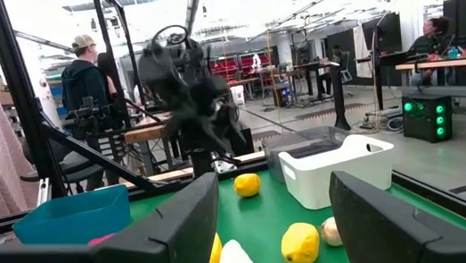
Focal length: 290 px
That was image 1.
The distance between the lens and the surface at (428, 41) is 3.22 metres.
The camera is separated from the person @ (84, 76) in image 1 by 2.31 metres.
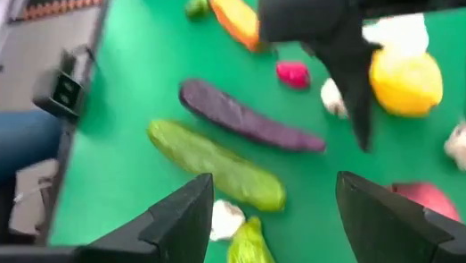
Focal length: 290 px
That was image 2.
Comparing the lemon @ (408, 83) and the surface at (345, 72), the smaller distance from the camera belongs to the surface at (345, 72).
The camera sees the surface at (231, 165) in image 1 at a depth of 0.82 metres.
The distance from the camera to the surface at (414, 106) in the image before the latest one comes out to 3.26 metres.
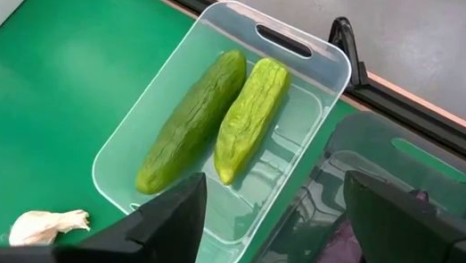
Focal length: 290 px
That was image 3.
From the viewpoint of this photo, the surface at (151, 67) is 0.35 metres away.
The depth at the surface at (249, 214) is 0.28 metres.
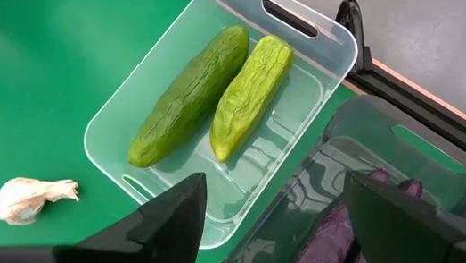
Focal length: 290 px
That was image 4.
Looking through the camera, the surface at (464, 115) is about 0.25 metres away.
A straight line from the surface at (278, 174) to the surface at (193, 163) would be 0.09 metres long.
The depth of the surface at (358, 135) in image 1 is 0.64 metres.
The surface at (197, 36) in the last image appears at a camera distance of 0.27 metres.
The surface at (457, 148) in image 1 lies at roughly 2.75 metres from the camera.
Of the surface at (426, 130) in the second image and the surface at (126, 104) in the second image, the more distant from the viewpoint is the surface at (126, 104) in the second image.
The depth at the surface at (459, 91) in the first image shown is 2.90 metres.
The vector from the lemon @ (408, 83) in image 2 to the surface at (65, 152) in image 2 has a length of 0.39 metres.
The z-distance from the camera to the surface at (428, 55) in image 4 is 0.32 metres.
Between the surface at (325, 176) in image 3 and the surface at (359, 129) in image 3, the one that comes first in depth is the surface at (359, 129) in image 3.
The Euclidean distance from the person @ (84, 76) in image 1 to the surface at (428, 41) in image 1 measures 3.58 metres.
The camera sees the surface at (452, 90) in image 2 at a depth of 0.27 metres.
